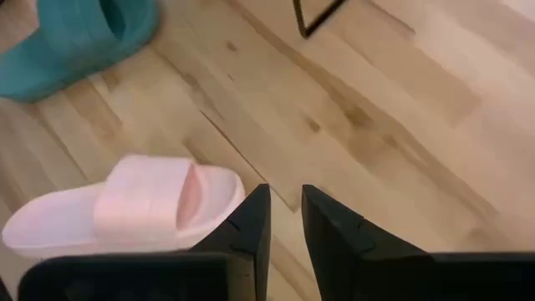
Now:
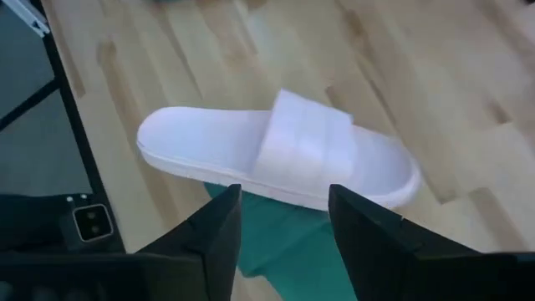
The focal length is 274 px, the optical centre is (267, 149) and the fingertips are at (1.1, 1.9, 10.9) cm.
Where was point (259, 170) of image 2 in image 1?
[101, 233]
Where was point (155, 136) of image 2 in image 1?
[23, 230]
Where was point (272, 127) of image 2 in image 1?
[104, 195]
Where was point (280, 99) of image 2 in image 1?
[119, 166]
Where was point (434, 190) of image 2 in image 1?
[284, 201]
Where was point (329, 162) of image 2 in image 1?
[157, 207]
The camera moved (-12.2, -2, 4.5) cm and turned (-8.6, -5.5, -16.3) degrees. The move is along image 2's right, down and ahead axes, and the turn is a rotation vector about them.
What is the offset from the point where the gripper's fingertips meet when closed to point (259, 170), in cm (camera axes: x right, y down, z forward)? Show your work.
In image 1: (101, 233)
Lens distortion: small
With the camera's turn undone = (101, 233) rotated by (8.6, 5.5, 16.3) degrees = (128, 145)
Shift in x = 128 − 259 = -131 px
Pixels from centre = 128 − 267 = -139 px
Depth = (focal length × move right − pixels from centre × move ahead) ÷ shift = (274 × (-12.2) − (-139) × 4.5) ÷ (-131) = (-3342.8 − (-625.5)) ÷ (-131) = -2717.3 ÷ (-131) = 20.7 cm
Right of the camera = (x − centre x) × depth ÷ focal length = (259 − 267) × 20.7 ÷ 274 = -0.6 cm
Down from the camera = (y − centre y) × depth ÷ focal length = (170 − 149) × 20.7 ÷ 274 = 1.6 cm
From the fingertips = (right, down, depth) − fingertips = (-0.6, 1.6, 20.7) − (1.1, 1.9, 10.9) = (-1.7, -0.3, 9.8) cm
Between the fingers? no
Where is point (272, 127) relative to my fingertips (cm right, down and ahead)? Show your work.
In image 1: (104, 195)
Lens distortion: small
With the camera's turn undone = (104, 195) rotated by (8.6, 5.5, 16.3) degrees = (137, 111)
Shift in x = 137 − 272 = -135 px
Pixels from centre = 137 − 267 = -130 px
Depth = (focal length × move right − pixels from centre × move ahead) ÷ shift = (274 × (-12.2) − (-130) × 4.5) ÷ (-135) = (-3342.8 − (-585)) ÷ (-135) = -2757.8 ÷ (-135) = 20.4 cm
Right of the camera = (x − centre x) × depth ÷ focal length = (272 − 267) × 20.4 ÷ 274 = 0.4 cm
Down from the camera = (y − centre y) × depth ÷ focal length = (127 − 149) × 20.4 ÷ 274 = -1.6 cm
From the fingertips = (right, down, depth) − fingertips = (0.4, -1.6, 20.4) − (1.1, 1.9, 10.9) = (-0.7, -3.5, 9.5) cm
Between the fingers? no
